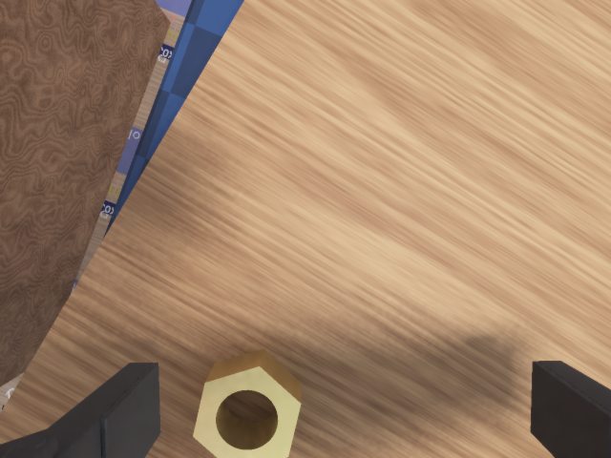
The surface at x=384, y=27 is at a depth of 15.0 centimeters.
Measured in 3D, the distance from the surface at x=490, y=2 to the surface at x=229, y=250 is 12.6 centimeters.
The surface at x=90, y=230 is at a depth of 73.7 centimeters.
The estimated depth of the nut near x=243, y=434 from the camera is 15.0 centimeters.
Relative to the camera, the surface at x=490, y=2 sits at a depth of 15.0 centimeters.
